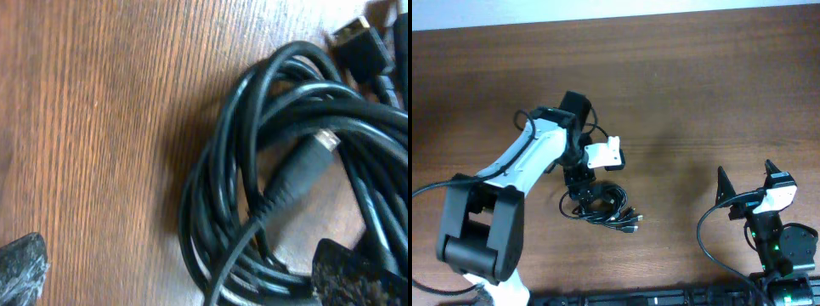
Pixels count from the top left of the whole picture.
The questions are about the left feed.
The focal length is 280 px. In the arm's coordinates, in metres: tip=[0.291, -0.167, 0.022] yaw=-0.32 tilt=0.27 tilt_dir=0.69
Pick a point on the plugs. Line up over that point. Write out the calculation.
Plugs: at (376, 42)
Spot straight below the gripper: (171, 207)
Error right in the image ~ 0.085 m
Error up in the image ~ 0.074 m
Image right, in the arm's axes = (cos(yaw), sin(yaw)) = (cos(-0.32), sin(-0.32)) = (0.949, -0.315)
Image up, in the arm's axes = (-sin(yaw), cos(yaw)) = (0.315, 0.949)
Move = error right * image right + error up * image up = 0.085 * (0.949, -0.315) + 0.074 * (0.315, 0.949) = (0.104, 0.043) m
Goal = tip + move = (0.291, -0.167) + (0.104, 0.043) = (0.395, -0.124) m
Distance to move = sqrt(0.104**2 + 0.043**2) = 0.113 m
Lined up before moving (within 0.02 m)? 0.113 >= 0.02, so no
